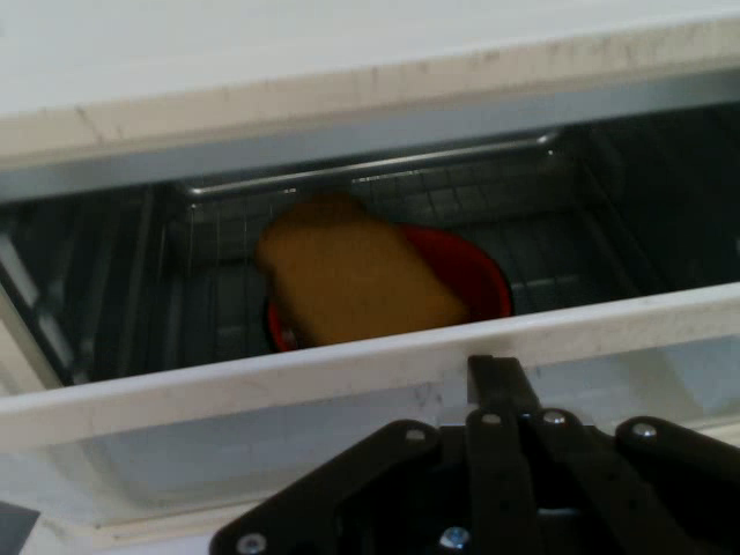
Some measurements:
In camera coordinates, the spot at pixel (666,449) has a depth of 12.9 centimetres.
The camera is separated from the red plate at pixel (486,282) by 44.9 centimetres.
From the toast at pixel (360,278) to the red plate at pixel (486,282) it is 8.2 centimetres.
